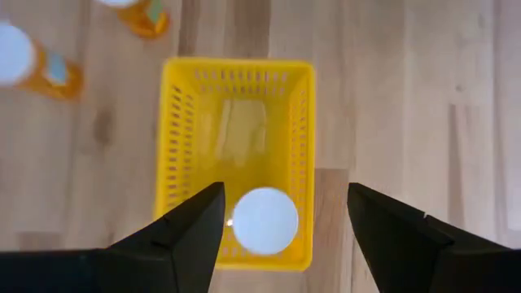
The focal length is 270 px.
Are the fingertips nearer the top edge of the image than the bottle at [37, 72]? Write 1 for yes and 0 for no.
0

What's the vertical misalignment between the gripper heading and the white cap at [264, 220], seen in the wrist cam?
Down: 5.4 centimetres

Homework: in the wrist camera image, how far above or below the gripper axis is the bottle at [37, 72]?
Up: 3.9 centimetres

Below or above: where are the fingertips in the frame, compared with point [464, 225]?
Above

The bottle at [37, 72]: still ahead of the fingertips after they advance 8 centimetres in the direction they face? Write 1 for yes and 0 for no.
1

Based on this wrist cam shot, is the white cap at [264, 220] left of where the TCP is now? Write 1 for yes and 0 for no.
1

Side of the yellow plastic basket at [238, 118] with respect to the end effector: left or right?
Left

